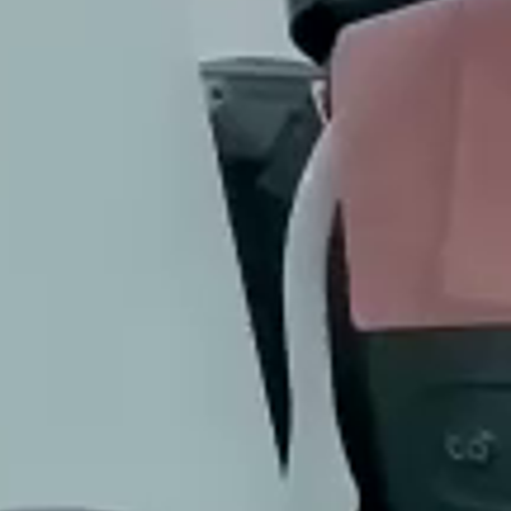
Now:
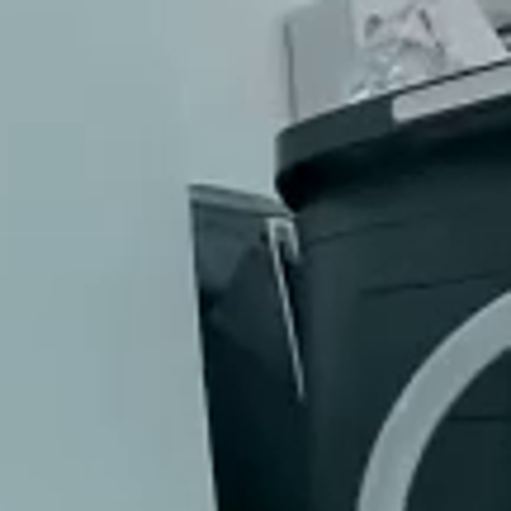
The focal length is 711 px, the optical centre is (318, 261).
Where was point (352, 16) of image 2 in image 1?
out of view
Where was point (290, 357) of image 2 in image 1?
hidden
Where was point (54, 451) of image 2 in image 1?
[88, 303]
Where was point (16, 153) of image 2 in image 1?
[18, 34]
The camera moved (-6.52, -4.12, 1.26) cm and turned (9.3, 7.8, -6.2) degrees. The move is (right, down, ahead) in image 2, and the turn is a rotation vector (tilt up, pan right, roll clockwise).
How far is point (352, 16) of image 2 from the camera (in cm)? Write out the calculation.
Match in image 1: out of view, so can't triangulate
Estimated depth ≈ 212.2 cm
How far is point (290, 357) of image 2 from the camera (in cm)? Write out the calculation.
Match in image 1: hidden, so can't triangulate
Estimated depth ≈ 108.4 cm
